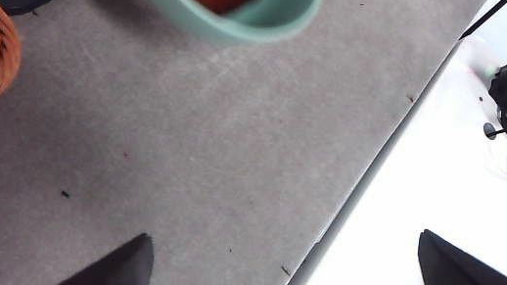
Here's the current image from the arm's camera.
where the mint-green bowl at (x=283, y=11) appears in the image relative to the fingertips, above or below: above
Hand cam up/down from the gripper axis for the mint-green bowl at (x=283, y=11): up
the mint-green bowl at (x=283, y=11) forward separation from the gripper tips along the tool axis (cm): 21
